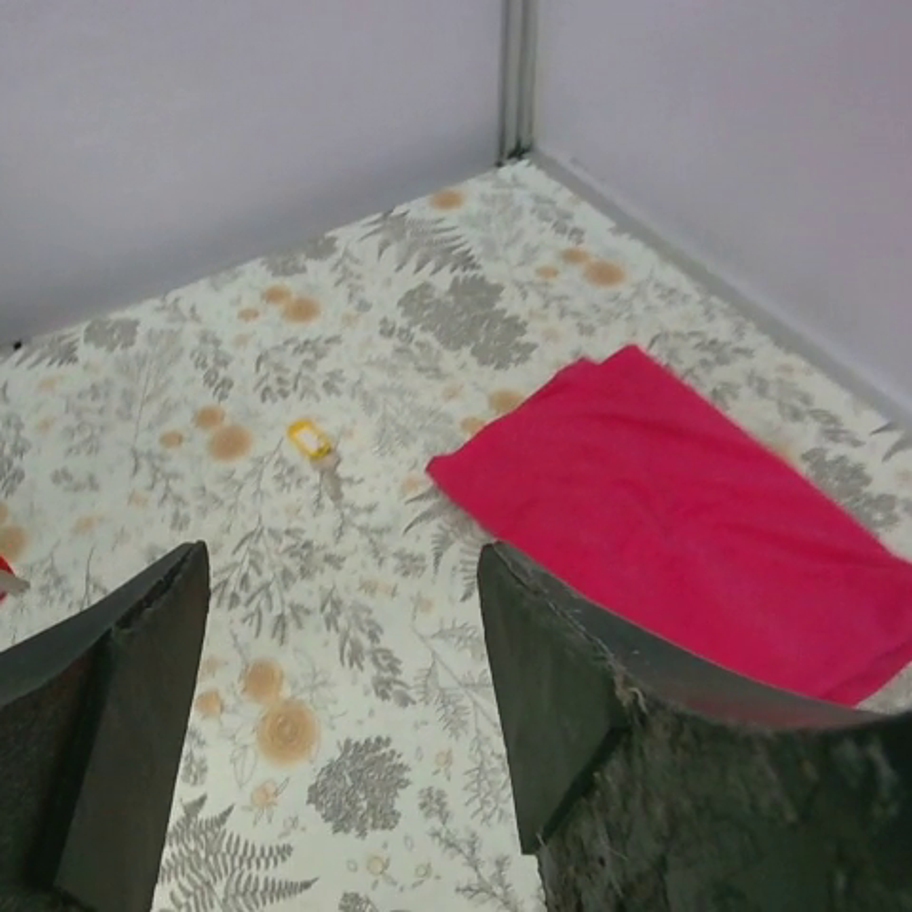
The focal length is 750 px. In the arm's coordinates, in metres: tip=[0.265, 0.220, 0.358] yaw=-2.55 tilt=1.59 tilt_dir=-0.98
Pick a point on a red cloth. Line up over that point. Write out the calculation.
Red cloth: at (618, 479)
Going straight down, the gripper lands at: (425, 904)
Offset right in the image ≈ 0.160 m
Offset up in the image ≈ 0.271 m
Image right, in the arm's axes = (cos(yaw), sin(yaw)) = (cos(-2.55), sin(-2.55)) = (-0.830, -0.558)
Image up, in the arm's axes = (-sin(yaw), cos(yaw)) = (0.558, -0.830)
Move = offset right × image right + offset up × image up = 0.160 × (-0.830, -0.558) + 0.271 × (0.558, -0.830) = (0.018, -0.314) m
Goal = tip + move = (0.265, 0.220) + (0.018, -0.314) = (0.283, -0.094) m
Distance to move = √(0.018² + (-0.314)²) = 0.315 m
Lined up before the move (within 0.02 m)? 0.315 ≥ 0.02, so no
